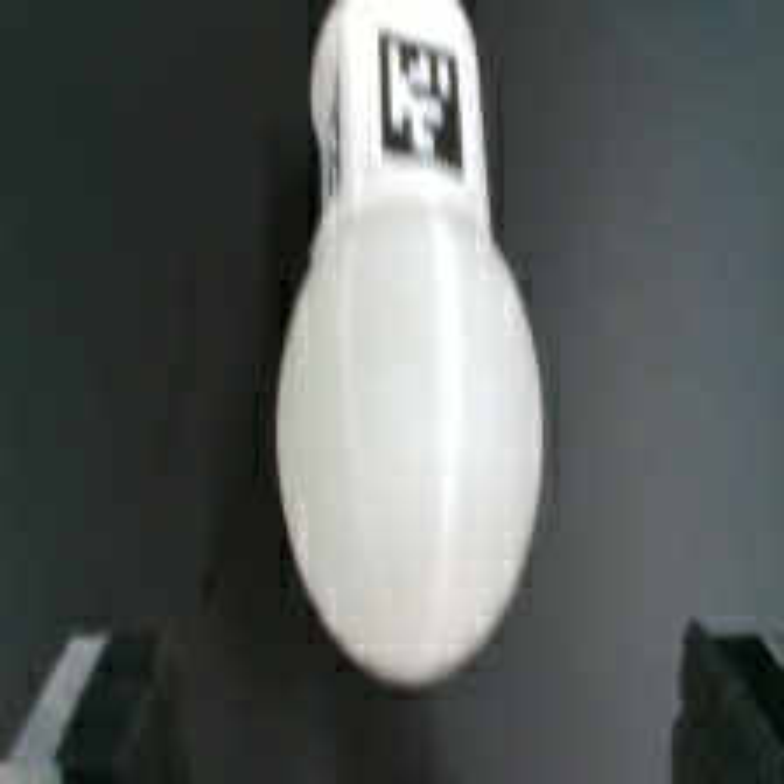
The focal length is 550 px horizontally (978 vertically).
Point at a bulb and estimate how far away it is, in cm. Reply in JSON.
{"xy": [411, 400], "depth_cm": 10.2}
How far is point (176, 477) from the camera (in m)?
0.15
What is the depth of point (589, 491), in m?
0.16
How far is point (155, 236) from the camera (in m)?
0.16
